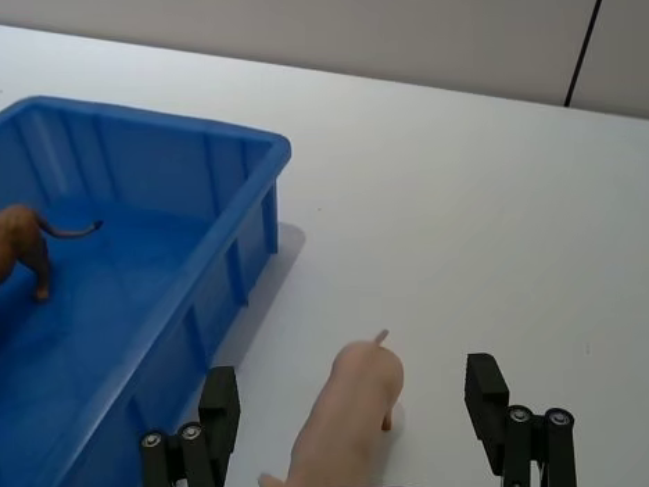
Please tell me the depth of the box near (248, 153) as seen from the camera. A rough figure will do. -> about 32 cm
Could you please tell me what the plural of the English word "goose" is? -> The plural of "goose" is "geese".
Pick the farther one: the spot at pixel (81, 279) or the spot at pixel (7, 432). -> the spot at pixel (81, 279)
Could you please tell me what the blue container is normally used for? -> Storing or carrying items
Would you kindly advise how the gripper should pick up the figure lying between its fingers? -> Please close the fingers gently around the middle of its body and lift it slowly.
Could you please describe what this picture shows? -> A gripper's two black fingers are on either side of a pinkish toy animal on a white table, next to a blue bin holding a brown toy animal with a thin tail.
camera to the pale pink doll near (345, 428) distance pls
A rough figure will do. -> about 21 cm
